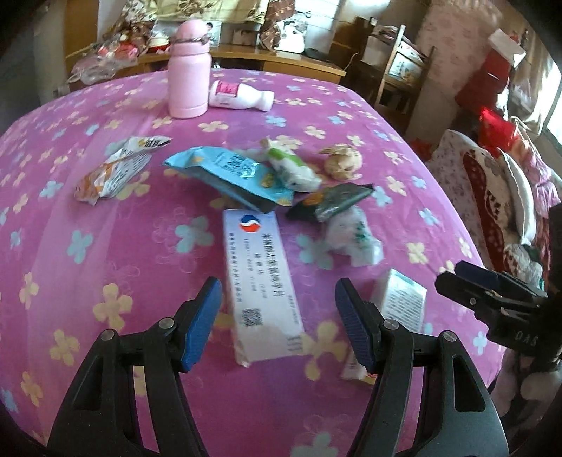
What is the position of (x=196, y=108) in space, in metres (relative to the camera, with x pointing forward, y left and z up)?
(0.293, 0.132, 0.196)

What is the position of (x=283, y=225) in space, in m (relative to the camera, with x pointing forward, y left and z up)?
(0.213, -0.005, 0.004)

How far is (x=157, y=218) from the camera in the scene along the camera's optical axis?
18.8 cm

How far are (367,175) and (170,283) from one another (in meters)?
0.294

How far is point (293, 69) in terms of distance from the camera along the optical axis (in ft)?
3.524

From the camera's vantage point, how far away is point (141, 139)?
0.226 metres

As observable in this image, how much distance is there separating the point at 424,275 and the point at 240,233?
0.707 feet

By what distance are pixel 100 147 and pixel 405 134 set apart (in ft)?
5.707

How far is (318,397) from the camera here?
0.416 ft

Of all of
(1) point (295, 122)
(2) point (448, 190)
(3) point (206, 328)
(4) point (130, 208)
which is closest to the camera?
(3) point (206, 328)

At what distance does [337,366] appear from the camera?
0.472 feet

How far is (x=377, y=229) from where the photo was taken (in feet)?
0.785

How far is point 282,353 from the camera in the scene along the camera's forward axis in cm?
12.9

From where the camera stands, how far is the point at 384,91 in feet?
3.735

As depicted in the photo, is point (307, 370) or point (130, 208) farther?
point (130, 208)

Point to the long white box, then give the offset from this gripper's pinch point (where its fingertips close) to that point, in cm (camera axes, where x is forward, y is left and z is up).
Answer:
(261,277), offset (2.6, 1.2, 0.0)

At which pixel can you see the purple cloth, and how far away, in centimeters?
(105, 225), 16.8 centimeters

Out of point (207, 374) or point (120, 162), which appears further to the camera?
point (120, 162)

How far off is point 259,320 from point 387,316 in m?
0.101
